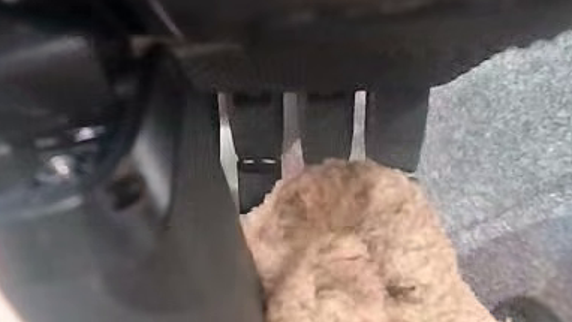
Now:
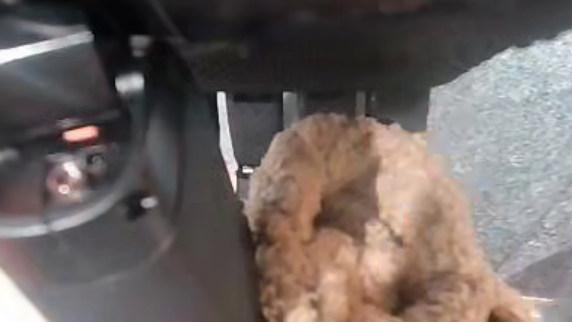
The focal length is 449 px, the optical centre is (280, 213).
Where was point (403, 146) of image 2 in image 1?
moved
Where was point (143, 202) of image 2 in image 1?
moved
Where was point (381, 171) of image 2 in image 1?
moved
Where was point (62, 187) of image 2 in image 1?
moved
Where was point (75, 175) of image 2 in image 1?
moved
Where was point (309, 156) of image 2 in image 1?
moved
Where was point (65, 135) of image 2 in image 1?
moved
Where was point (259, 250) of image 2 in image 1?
moved
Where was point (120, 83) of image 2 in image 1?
moved
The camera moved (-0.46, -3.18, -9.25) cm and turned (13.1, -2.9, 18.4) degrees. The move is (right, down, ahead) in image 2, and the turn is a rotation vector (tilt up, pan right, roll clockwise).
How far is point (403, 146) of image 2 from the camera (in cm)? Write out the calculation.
Match in image 1: it moved, so can't triangulate
Depth by eye ≈ 9.6 cm
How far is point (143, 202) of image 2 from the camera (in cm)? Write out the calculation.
Match in image 1: it moved, so can't triangulate
Depth by eye ≈ 5.8 cm
